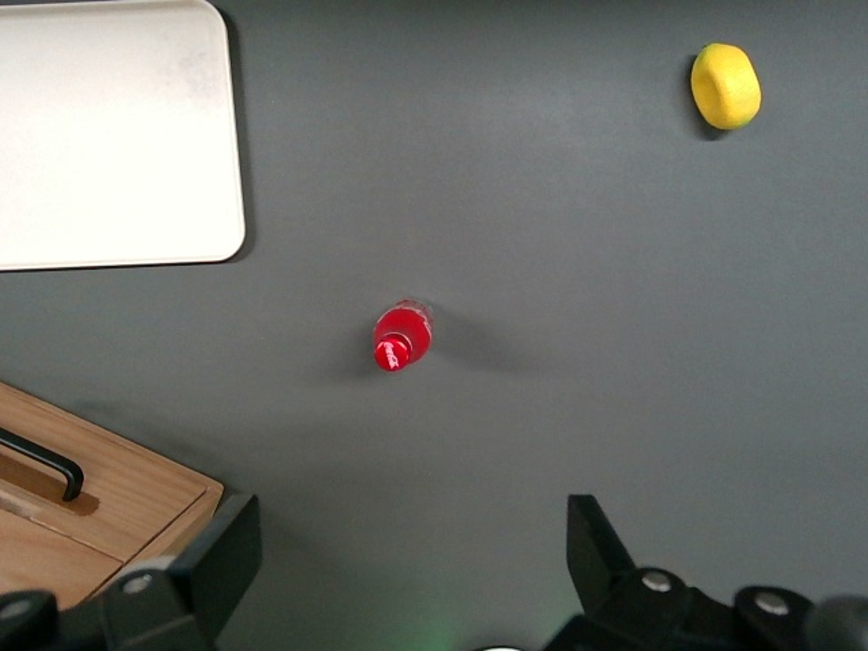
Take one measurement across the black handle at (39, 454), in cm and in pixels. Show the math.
Physical span ≈ 8.5 cm
Opposite edges: (16, 434), (80, 491)
Span in pixels = √((80 − 16)² + (491 − 434)²) = 86 px
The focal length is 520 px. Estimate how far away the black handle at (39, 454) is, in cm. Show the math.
Depth = focal length × physical span ÷ span in pixels = 520 × 8.5 ÷ 86 = 51.4 cm
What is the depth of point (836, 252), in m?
0.573
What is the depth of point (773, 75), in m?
0.545
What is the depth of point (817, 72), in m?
0.545
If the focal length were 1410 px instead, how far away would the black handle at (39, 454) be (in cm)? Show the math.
Depth = focal length × physical span ÷ span in pixels = 1410 × 8.5 ÷ 86 = 139.4 cm
